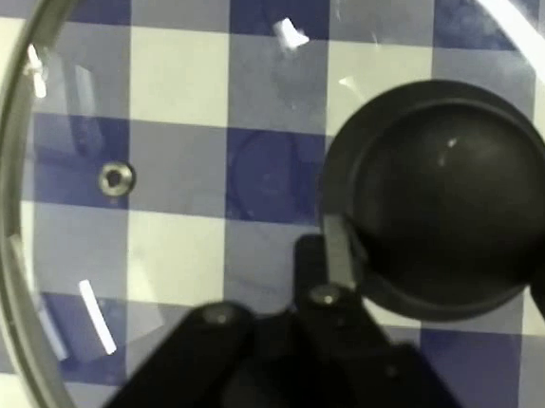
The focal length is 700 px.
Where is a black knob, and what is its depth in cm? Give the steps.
Location: (453, 171)
Edge pixels: (382, 93), (501, 305)
Size in pixels = √((501 - 382)² + (305 - 93)²) = 243 px
Actual size ≈ 5.8 cm
Distance = focal length · actual size / size in pixels = 700 · 5.8 / 243 = 16.7 cm
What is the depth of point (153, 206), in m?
0.314
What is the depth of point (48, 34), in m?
0.210
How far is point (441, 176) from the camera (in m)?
0.156
